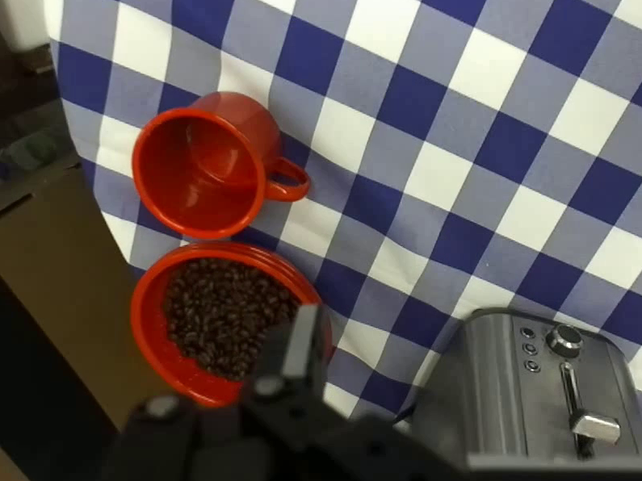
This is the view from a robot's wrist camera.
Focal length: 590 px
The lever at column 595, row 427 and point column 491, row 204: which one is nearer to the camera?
The lever at column 595, row 427
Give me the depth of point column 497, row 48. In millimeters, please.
407 mm
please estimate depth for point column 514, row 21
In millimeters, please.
397 mm
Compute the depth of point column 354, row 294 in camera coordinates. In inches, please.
20.6 in
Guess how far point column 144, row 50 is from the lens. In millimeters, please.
457 mm
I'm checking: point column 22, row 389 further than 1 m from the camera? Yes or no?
No
